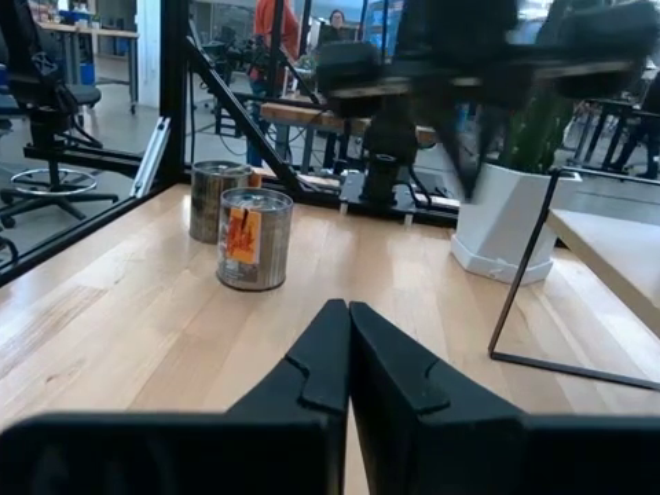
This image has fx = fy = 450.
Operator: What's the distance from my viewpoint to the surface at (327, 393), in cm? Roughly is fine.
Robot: Depth: 6 centimetres.
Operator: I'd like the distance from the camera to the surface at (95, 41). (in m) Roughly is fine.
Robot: 3.80 metres from the camera.
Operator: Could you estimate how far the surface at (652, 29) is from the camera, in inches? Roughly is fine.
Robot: 9 inches.
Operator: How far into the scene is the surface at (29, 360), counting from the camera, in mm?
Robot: Its depth is about 322 millimetres.
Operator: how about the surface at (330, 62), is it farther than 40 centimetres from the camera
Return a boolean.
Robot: false
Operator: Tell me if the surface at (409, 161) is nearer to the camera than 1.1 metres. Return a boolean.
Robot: true
